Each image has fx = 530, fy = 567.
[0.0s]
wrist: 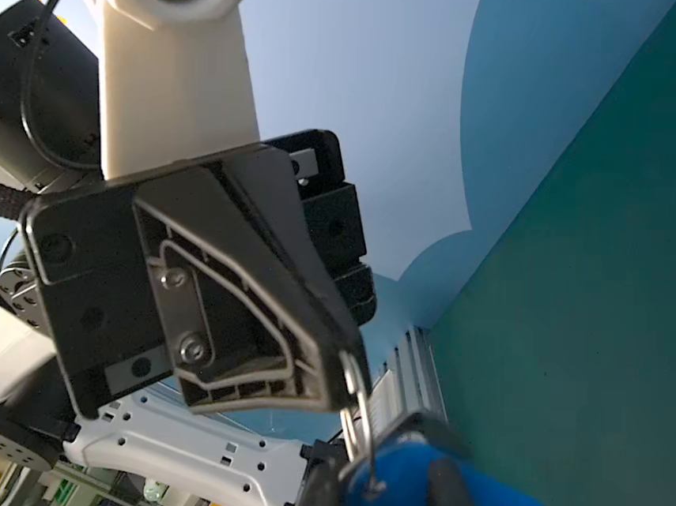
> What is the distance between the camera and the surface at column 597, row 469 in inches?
15.8 inches
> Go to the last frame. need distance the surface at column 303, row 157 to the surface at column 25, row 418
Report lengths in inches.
14.3 inches
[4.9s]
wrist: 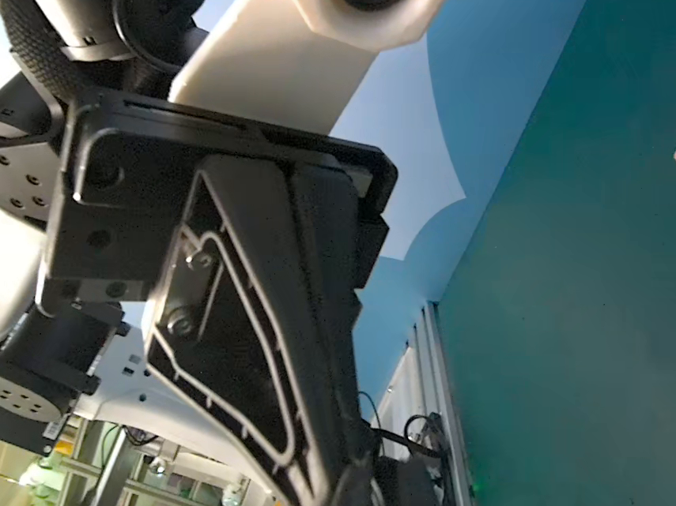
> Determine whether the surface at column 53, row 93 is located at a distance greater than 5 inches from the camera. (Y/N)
Y
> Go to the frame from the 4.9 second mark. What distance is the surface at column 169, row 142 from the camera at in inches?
5.2 inches
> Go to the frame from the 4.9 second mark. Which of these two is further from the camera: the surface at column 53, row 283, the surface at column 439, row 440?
the surface at column 439, row 440
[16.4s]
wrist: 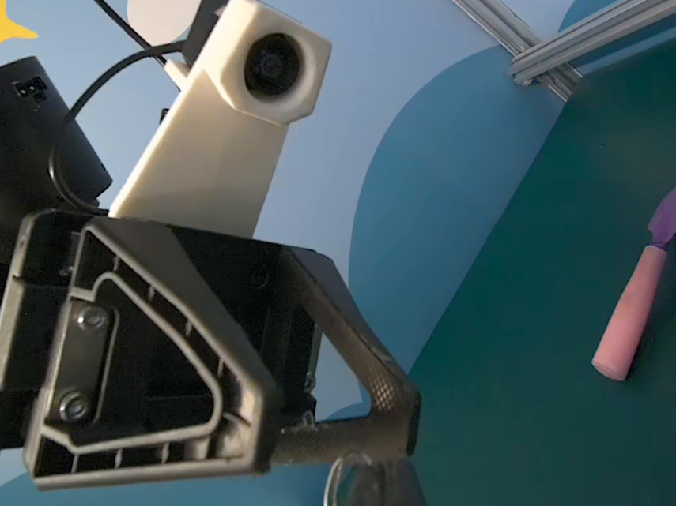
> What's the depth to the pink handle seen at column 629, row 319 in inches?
15.7 inches
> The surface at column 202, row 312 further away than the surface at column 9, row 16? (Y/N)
N
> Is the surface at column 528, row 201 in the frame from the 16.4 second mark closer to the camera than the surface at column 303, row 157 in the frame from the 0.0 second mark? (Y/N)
N
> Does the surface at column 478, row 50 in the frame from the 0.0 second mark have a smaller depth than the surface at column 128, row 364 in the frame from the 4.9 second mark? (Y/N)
N
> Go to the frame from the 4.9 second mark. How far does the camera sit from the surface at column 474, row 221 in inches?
29.3 inches
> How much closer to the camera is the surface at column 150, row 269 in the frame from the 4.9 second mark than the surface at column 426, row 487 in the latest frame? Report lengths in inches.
16.1 inches
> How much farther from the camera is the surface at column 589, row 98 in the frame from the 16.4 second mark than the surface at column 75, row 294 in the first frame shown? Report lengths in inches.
21.9 inches
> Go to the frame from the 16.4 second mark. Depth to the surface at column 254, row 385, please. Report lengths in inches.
4.7 inches
